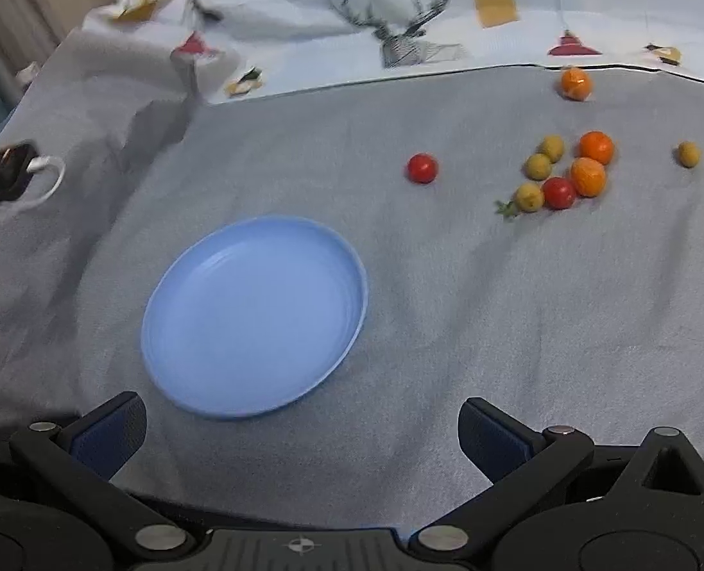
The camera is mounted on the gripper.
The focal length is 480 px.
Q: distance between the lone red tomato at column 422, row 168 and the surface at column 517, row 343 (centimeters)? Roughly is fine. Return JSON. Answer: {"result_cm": 21}
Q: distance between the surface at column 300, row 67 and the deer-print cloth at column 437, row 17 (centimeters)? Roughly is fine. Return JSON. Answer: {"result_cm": 22}
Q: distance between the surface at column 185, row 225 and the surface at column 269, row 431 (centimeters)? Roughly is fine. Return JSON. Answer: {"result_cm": 26}
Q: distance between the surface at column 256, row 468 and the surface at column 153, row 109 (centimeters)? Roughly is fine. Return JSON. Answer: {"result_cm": 43}
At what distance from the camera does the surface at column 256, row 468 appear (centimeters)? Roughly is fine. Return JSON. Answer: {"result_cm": 34}
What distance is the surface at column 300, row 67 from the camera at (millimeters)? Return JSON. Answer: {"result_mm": 661}
